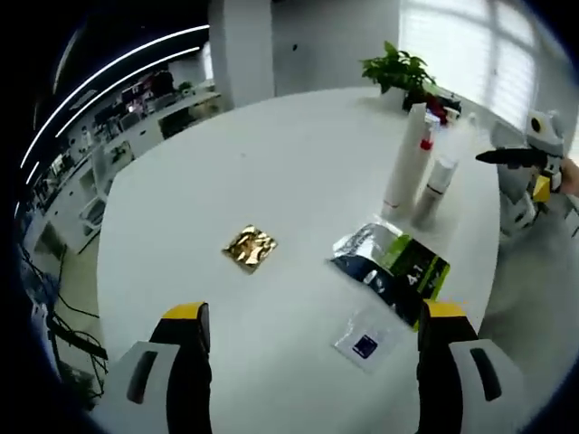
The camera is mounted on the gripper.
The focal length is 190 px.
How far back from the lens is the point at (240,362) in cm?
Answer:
16.2
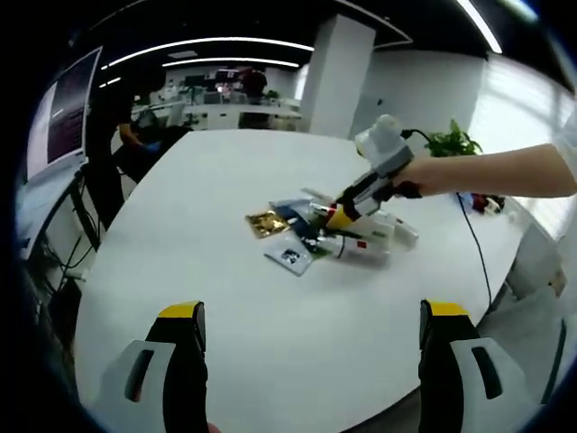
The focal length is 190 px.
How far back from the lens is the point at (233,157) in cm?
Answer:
56.0
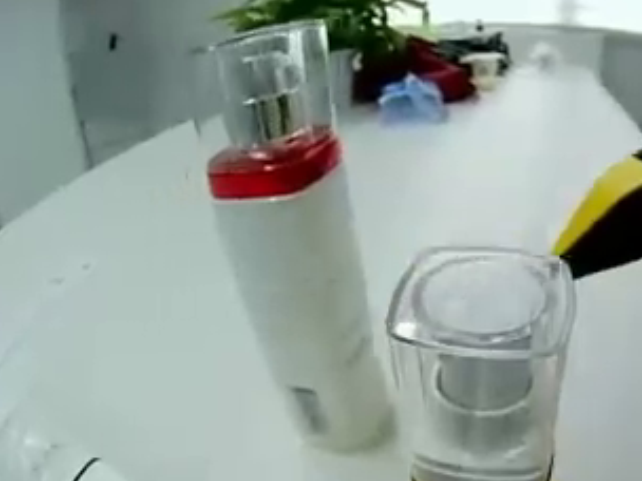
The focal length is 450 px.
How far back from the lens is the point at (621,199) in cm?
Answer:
10.8
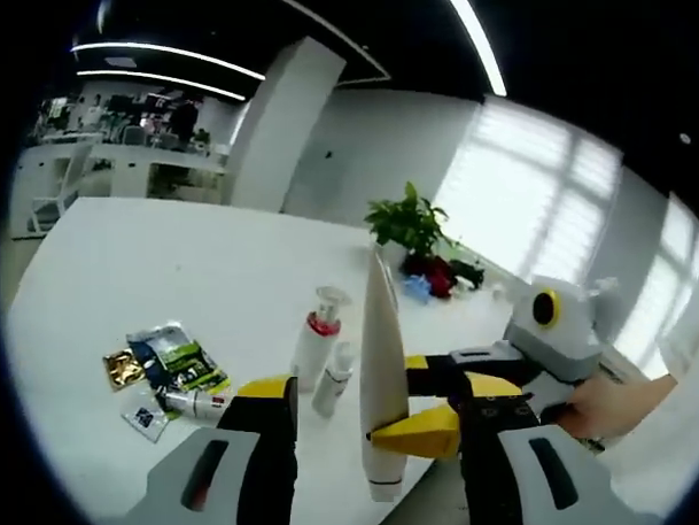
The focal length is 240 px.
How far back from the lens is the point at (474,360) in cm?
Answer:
15.7
